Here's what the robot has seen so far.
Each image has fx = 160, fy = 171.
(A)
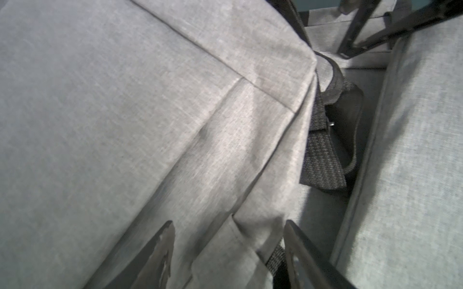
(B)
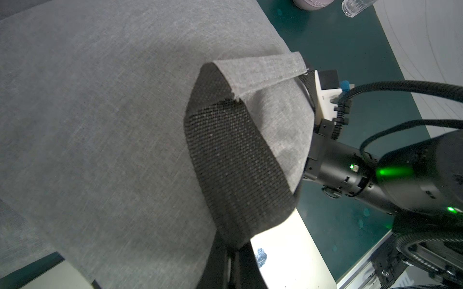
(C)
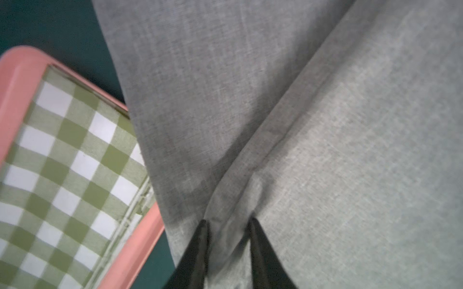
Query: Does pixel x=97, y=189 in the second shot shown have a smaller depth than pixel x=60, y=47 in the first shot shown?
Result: Yes
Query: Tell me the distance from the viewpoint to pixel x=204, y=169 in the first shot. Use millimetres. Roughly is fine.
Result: Approx. 111 millimeters
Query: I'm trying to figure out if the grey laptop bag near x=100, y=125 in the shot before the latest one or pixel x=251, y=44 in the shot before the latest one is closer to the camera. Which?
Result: The grey laptop bag near x=100, y=125 in the shot before the latest one
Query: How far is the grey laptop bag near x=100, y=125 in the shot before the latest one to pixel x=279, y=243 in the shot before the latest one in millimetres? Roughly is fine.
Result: Approx. 330 millimeters
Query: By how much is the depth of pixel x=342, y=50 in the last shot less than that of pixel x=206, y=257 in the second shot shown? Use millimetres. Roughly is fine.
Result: 32 millimeters
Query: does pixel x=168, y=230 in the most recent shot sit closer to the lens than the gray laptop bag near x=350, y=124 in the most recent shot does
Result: No
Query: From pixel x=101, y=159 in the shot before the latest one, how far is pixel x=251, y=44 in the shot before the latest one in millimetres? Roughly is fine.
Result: Approx. 120 millimeters
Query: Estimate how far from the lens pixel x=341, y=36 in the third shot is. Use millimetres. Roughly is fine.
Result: Approx. 80 millimeters
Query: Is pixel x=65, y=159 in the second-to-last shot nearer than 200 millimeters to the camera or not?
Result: Yes
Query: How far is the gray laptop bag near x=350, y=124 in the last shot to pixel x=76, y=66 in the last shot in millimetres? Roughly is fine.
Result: Approx. 242 millimeters
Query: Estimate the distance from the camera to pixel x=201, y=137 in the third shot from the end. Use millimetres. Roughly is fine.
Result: Approx. 111 millimeters
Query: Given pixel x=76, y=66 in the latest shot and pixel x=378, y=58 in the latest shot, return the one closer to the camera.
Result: Pixel x=378, y=58 in the latest shot
